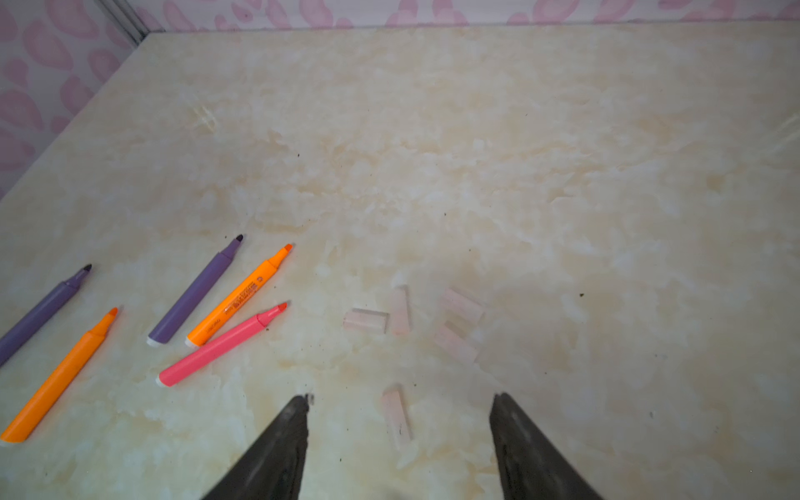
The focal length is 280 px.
- During a left-to-right gripper sweep in the camera's view, is the purple pen located at (203, 282) reached after or before the gripper's present spot?
A: before
B: after
- A
- Which way should the camera pan to bring the purple pen located at (203, 282) to the middle of the frame: left or right?
A: right
B: left
- B
